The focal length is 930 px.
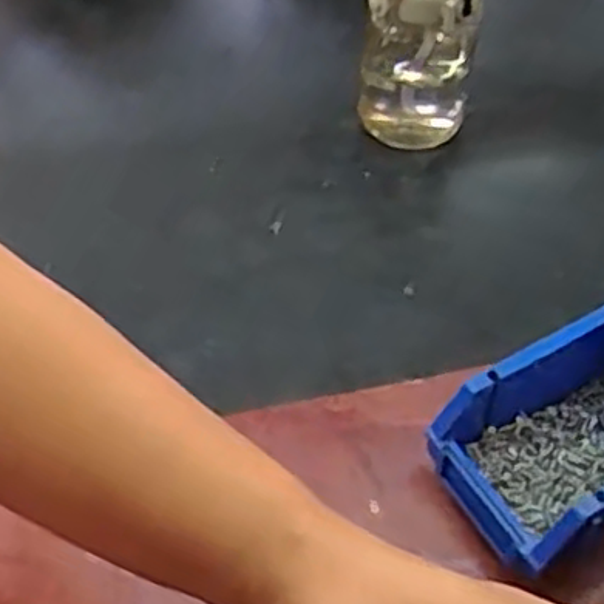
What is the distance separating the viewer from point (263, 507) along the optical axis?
0.318m

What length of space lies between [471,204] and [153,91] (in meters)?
0.340

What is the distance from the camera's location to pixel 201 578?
12.93 inches

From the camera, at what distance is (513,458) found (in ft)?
1.902

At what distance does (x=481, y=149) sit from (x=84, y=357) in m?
0.606

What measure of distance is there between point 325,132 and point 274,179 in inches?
3.18

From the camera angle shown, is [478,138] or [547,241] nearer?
[547,241]

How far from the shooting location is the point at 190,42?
0.959 metres

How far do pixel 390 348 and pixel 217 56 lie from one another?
40.0 centimetres

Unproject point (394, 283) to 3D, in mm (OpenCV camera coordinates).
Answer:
(73, -15, 741)

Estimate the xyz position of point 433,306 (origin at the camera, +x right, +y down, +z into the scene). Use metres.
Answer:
(0.102, 0.003, 0.731)

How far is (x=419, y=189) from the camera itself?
80.8 cm

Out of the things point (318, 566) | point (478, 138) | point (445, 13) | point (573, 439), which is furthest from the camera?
point (478, 138)

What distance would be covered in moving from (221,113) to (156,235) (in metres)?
0.160

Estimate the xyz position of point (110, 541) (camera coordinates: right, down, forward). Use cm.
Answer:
(-7.0, 8.6, 34.5)

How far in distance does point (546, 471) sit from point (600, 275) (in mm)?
229

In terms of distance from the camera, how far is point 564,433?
59.5 centimetres

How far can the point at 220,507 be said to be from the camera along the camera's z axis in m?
0.319

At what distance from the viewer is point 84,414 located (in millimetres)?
337

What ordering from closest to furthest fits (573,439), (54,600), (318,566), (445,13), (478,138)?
(318,566)
(54,600)
(573,439)
(445,13)
(478,138)

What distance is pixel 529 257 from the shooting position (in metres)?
0.758

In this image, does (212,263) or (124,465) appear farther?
(212,263)
